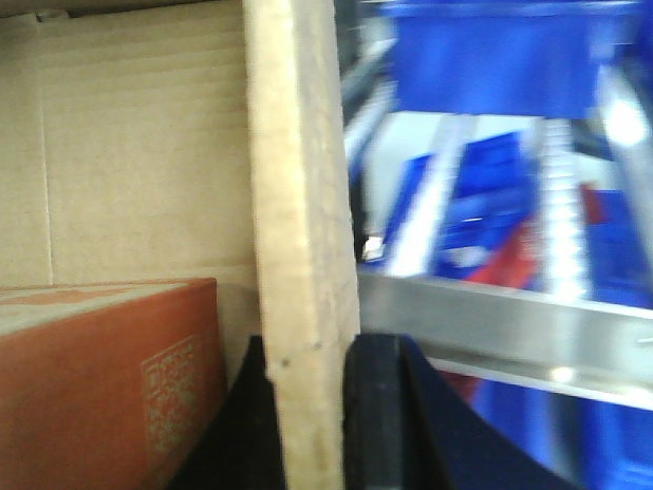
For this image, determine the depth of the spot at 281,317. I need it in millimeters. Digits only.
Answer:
75
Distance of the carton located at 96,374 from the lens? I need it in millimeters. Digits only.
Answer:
129
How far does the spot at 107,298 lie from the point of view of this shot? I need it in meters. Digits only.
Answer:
0.149
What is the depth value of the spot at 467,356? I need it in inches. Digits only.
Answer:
18.4
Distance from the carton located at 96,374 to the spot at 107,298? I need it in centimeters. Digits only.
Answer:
2.7
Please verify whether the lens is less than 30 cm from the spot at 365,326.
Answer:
no
